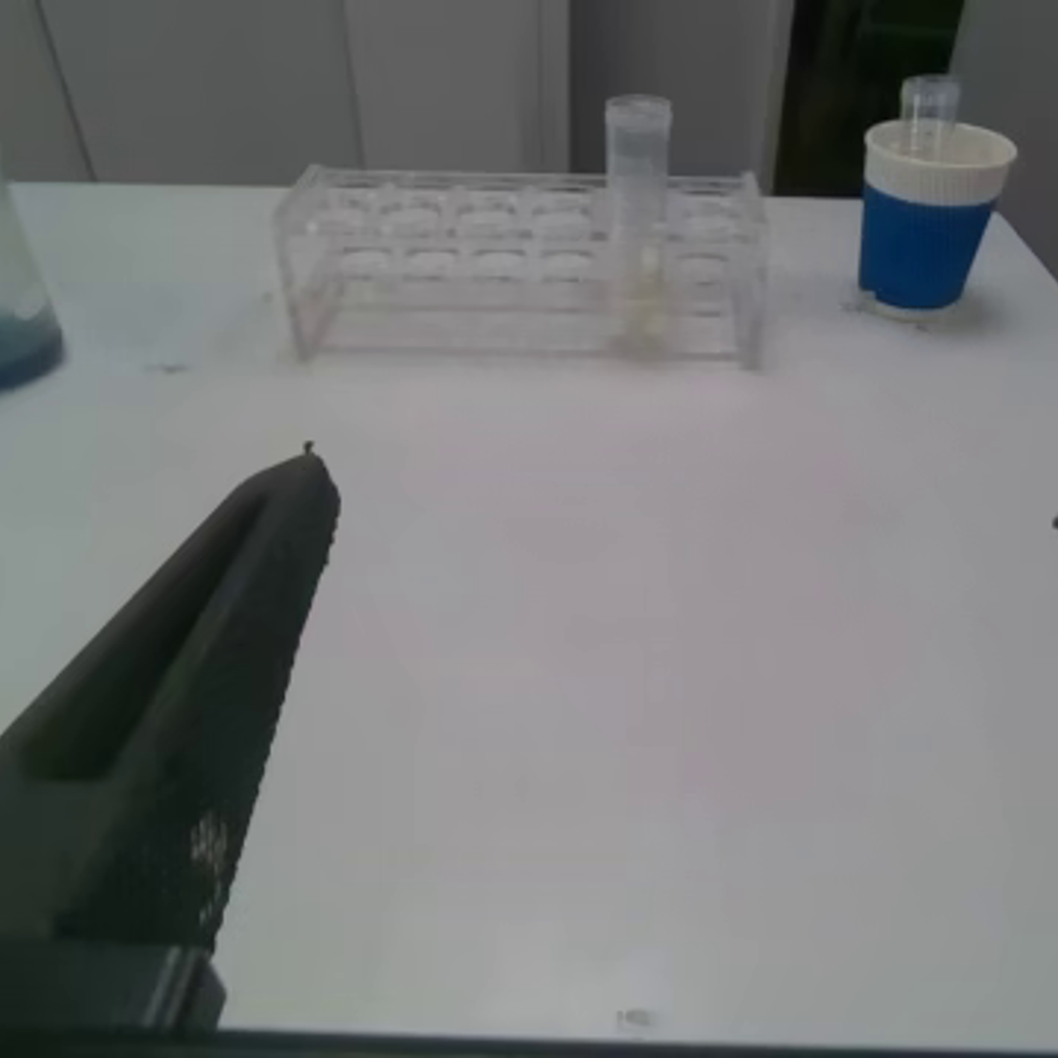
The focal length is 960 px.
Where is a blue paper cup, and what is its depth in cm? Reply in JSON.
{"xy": [930, 195], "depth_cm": 48.7}
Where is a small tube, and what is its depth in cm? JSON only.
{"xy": [930, 92], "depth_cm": 51.6}
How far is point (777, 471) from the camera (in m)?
0.420
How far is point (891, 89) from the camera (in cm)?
251.5
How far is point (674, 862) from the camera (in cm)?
27.4
